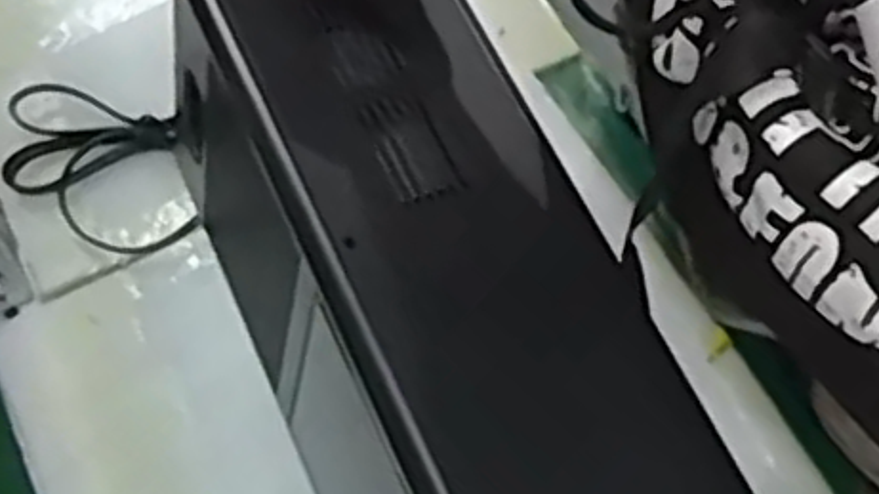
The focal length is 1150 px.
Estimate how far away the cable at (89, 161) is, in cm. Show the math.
Endpoints: (12, 95), (197, 230)
Actual size ≈ 14.6 cm
Size in the image = sqrt((197 - 12)^2 + (230 - 95)^2) = 229 px
Depth = focal length * actual size / size in the image = 1150 * 14.6 / 229 = 73.3 cm
